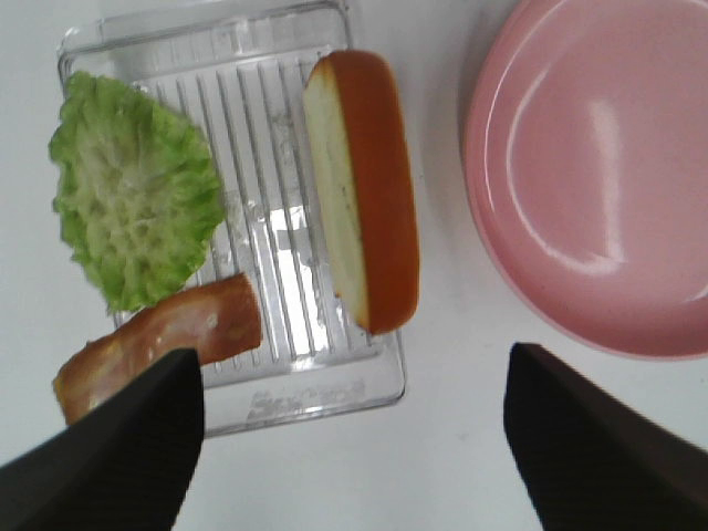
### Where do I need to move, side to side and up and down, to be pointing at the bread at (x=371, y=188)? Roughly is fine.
1 cm right, then 3 cm up

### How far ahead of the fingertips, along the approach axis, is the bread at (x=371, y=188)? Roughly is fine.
6 cm

